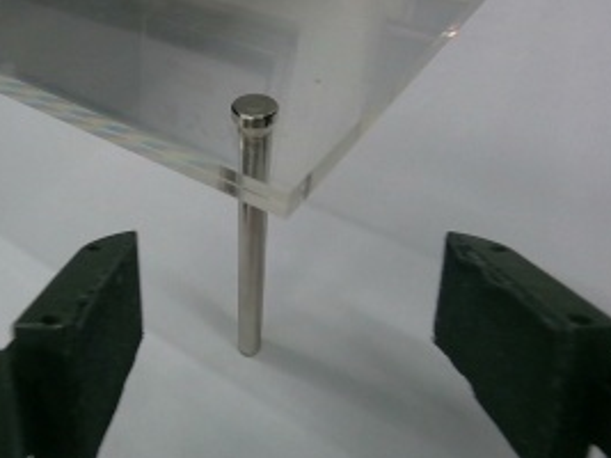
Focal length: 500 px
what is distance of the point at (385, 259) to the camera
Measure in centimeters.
14.0 cm
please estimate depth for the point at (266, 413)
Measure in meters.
0.117 m
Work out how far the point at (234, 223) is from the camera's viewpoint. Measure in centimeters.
14.8 cm
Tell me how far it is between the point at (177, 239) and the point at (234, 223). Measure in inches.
0.7 in
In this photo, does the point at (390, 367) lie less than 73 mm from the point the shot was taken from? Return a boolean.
false
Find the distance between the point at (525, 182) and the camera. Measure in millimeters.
154 mm
